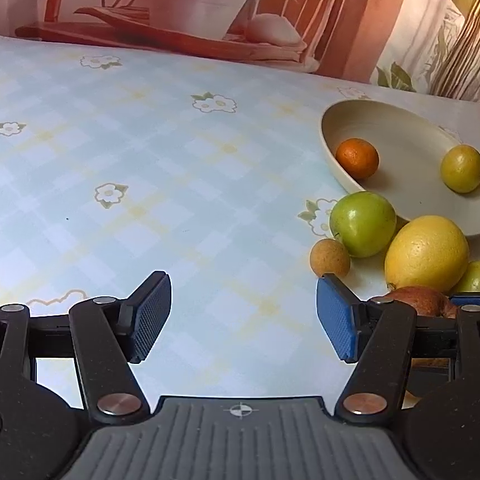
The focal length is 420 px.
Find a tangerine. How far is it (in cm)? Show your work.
Pixel: (356, 156)
Edges: (343, 141), (373, 174)
Size in the image = √((373 − 343)² + (174 − 141)²) = 45 px
True size ≈ 3.8 cm
Distance = focal length × true size / size in the image = 420 × 3.8 / 45 = 35.5 cm
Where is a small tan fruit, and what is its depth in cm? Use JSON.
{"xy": [329, 257], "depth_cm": 25.8}
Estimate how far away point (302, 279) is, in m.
0.27
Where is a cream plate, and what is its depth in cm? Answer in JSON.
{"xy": [409, 143], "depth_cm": 42.9}
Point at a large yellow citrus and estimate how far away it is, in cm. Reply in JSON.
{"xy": [428, 254], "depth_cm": 24.6}
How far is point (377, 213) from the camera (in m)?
0.27
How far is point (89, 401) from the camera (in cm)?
6.0
